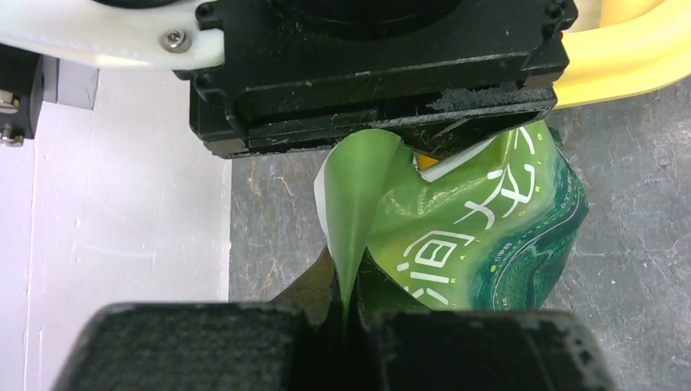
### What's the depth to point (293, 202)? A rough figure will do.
about 48 centimetres

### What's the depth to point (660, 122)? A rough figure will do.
about 28 centimetres

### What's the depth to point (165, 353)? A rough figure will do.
about 3 centimetres

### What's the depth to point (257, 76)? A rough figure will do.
about 8 centimetres

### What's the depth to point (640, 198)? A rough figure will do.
about 28 centimetres

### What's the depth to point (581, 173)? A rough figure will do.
about 30 centimetres

